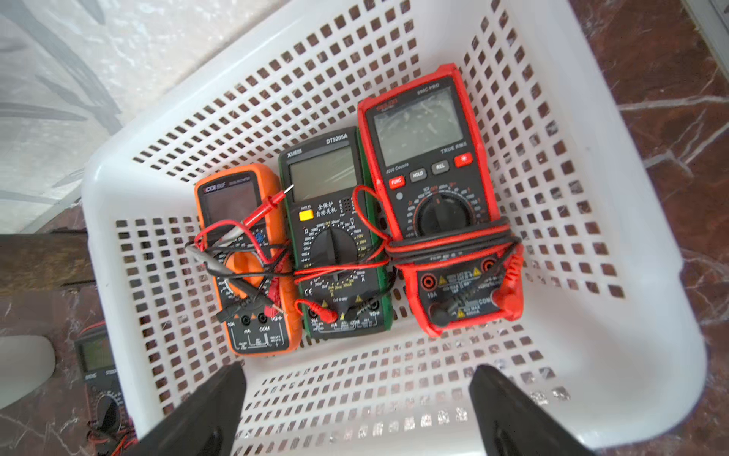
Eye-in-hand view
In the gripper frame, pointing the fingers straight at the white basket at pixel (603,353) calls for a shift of 125 millimeters right and 23 millimeters down.
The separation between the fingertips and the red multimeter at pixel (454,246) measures 102 millimeters.
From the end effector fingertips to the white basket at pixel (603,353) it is 130 millimeters.
